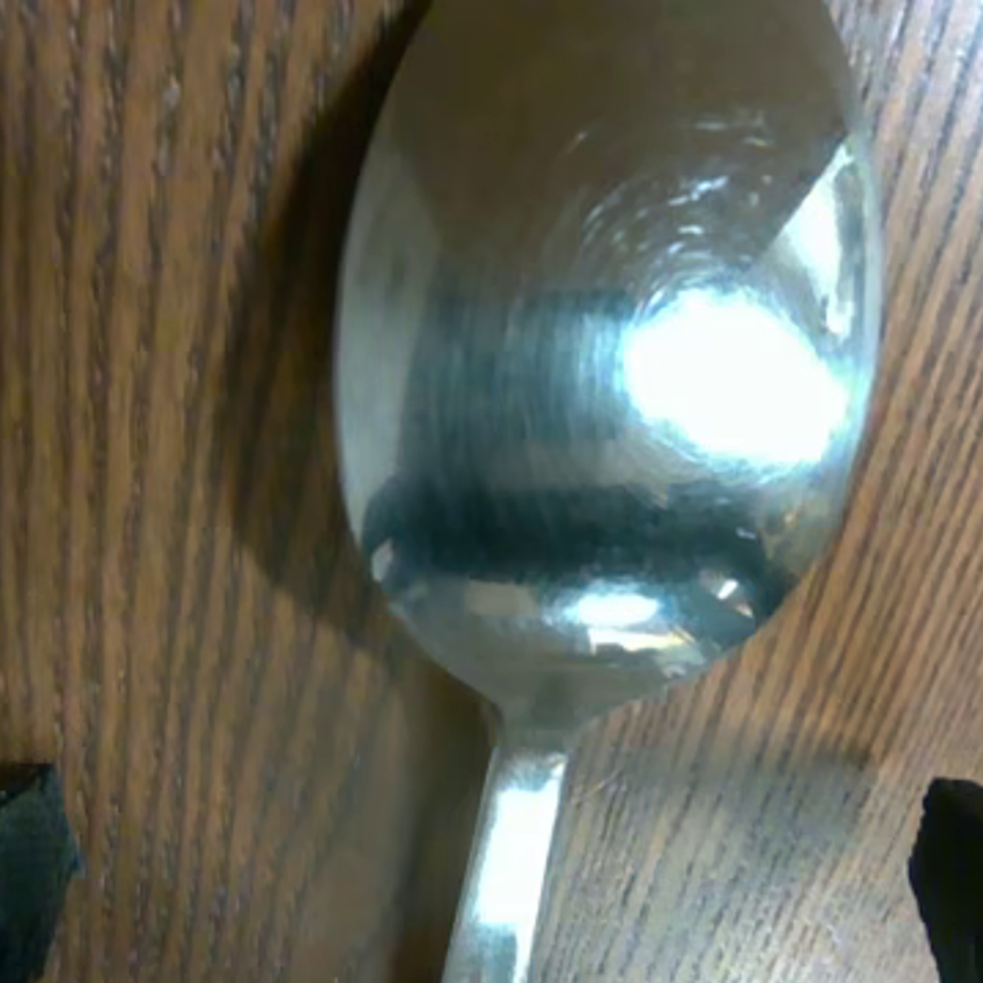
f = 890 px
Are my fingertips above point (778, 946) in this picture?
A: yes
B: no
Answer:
A
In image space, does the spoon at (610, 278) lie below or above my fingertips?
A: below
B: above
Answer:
B
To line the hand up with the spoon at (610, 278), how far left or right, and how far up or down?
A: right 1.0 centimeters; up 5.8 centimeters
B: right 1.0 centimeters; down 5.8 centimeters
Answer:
A
